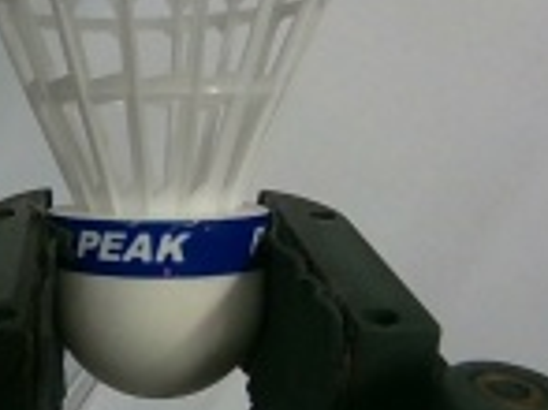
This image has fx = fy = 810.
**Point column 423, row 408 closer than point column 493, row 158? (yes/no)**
Yes.

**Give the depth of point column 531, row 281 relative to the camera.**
29.4 cm.

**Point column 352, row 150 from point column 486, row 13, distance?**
7.0 cm.

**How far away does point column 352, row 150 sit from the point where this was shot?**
28.7 cm.

